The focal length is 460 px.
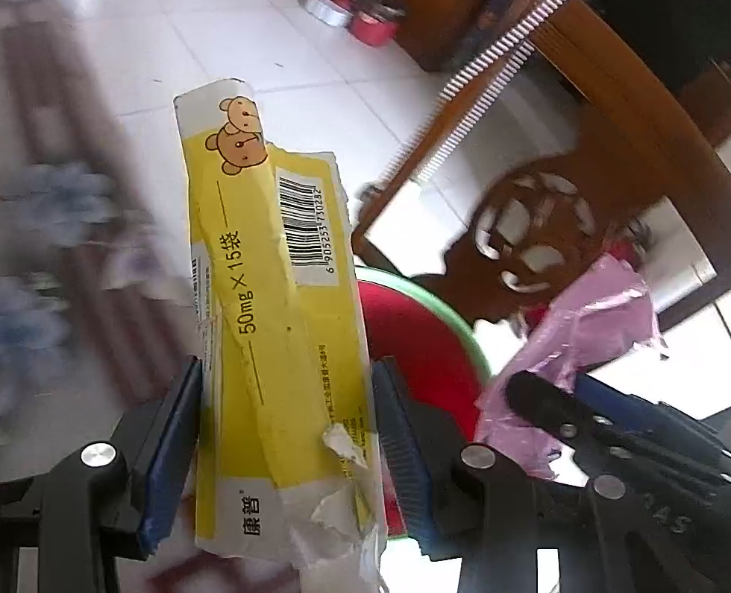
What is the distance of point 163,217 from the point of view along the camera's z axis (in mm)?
260

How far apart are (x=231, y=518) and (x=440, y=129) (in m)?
0.517

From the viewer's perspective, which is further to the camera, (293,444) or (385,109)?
(385,109)

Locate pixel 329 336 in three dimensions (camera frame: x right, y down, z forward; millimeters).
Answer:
(-9, 10, 119)

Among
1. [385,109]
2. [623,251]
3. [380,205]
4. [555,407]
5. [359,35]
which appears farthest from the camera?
[359,35]

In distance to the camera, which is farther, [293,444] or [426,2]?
[426,2]

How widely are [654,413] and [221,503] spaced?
0.626ft

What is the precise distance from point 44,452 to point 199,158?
6.72 inches

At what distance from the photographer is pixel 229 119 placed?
10.0cm

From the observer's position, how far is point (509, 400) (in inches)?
7.39

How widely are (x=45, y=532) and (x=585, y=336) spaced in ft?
0.698

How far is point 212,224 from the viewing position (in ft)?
0.309

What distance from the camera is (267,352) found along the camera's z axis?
0.301 ft

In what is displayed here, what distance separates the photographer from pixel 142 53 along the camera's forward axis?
1.302 m

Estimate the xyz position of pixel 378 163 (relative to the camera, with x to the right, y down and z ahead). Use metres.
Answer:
(0.053, -0.463, 1.568)

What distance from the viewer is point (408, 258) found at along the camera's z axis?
1.424 metres

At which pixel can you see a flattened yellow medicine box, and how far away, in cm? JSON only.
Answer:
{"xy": [274, 320], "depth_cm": 9.3}

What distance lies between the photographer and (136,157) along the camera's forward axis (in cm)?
26.9
